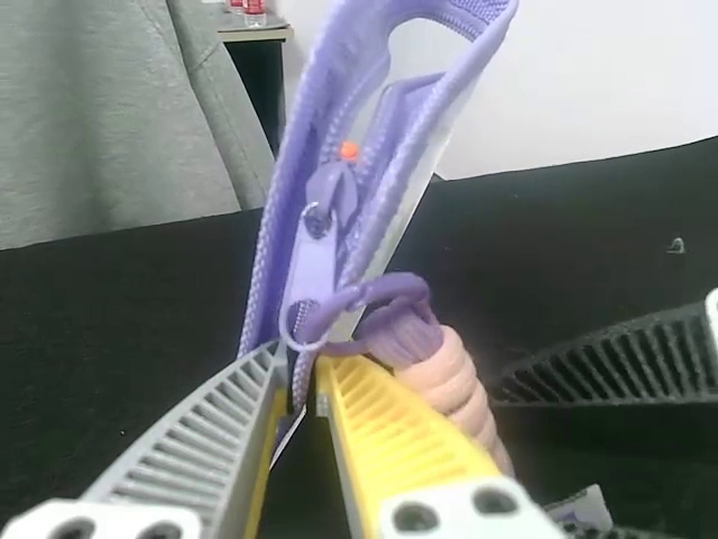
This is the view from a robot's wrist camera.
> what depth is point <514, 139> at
1.103 m.
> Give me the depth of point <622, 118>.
0.870 m.
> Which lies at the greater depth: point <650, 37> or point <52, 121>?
Point <650, 37>.
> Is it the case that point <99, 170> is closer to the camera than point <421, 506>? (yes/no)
No.
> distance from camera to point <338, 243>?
0.114 m.
